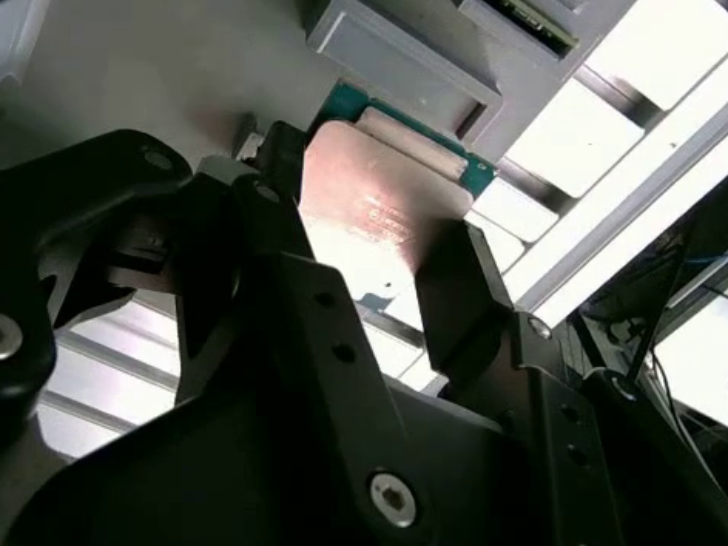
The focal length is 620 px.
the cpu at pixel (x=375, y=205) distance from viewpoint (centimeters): 14
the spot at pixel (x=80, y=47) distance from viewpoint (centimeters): 17
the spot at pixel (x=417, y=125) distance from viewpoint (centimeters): 14
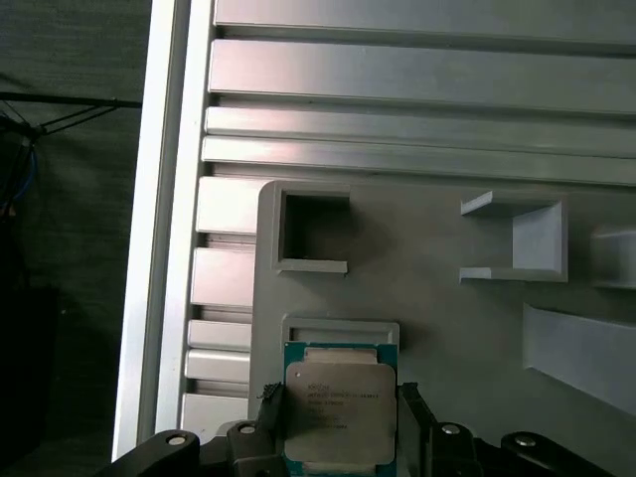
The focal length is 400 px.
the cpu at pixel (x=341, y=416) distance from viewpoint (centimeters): 15
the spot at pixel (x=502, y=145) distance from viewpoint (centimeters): 22
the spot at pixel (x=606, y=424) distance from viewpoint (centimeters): 20
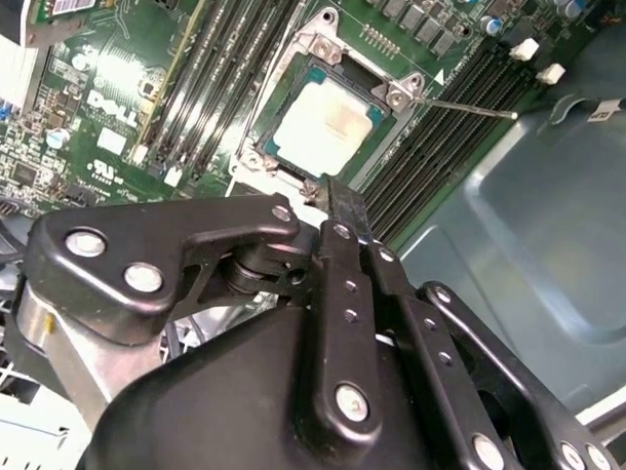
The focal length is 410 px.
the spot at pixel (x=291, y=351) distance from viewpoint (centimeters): 8
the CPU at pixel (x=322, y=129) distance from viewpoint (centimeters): 22
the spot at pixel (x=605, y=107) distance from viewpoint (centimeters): 19
